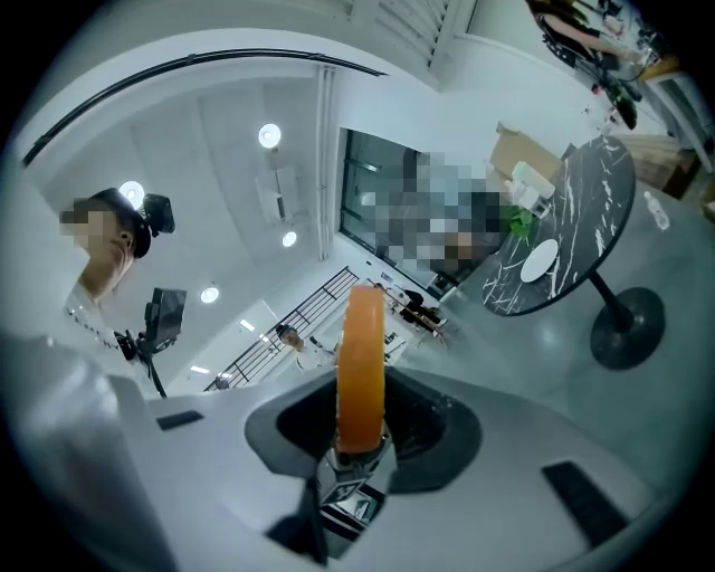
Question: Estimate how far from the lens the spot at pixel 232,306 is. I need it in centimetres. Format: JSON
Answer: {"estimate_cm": 565.8}

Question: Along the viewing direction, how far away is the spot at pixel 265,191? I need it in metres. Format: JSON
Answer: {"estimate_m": 3.784}

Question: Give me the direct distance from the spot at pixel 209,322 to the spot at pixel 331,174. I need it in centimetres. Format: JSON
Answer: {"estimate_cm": 681.5}

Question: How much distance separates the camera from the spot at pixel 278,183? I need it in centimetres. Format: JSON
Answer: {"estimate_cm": 389.7}

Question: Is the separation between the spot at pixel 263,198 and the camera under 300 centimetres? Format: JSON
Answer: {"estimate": false}

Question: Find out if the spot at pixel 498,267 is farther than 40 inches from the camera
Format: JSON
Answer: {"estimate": false}

